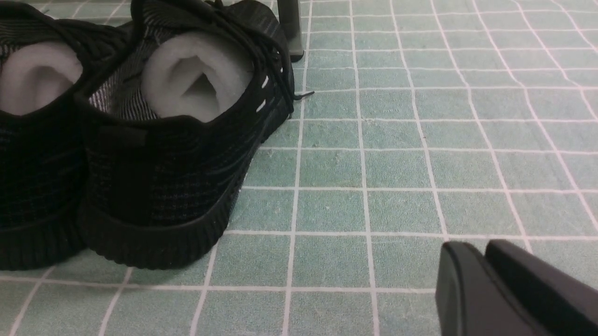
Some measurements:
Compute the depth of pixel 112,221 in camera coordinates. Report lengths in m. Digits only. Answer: 0.227
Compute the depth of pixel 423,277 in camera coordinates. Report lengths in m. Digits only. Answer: 0.248
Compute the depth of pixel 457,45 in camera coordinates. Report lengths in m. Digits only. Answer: 0.428
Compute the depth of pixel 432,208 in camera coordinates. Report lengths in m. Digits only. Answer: 0.284
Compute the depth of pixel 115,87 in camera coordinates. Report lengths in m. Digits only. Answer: 0.244
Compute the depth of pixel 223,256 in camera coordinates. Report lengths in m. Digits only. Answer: 0.262
